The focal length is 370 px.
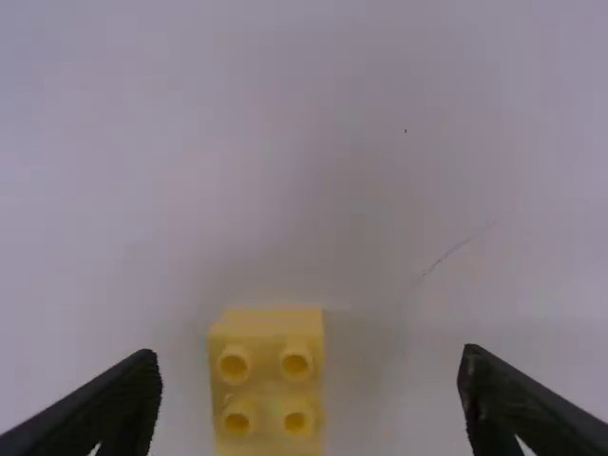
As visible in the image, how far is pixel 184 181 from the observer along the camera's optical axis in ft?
0.37

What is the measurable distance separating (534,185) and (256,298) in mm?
91

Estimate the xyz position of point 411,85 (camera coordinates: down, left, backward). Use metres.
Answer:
(-0.043, -0.031, -0.108)

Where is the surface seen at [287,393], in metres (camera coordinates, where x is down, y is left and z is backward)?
(0.039, 0.004, -0.091)

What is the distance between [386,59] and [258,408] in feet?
0.33

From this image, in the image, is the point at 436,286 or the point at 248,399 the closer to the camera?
the point at 248,399

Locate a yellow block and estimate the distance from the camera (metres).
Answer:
[268,375], 0.091 metres

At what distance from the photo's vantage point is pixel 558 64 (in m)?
0.11

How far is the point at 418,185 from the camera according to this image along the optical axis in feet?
0.37

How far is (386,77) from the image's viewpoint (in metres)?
0.11

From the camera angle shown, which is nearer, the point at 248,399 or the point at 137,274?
the point at 248,399

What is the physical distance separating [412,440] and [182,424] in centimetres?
7.6

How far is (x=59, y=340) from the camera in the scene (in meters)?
0.12

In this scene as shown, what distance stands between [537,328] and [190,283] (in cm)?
11.0

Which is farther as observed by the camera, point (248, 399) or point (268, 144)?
point (268, 144)

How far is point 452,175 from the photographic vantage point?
0.11 m

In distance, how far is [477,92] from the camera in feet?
0.35

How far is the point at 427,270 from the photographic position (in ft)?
0.38
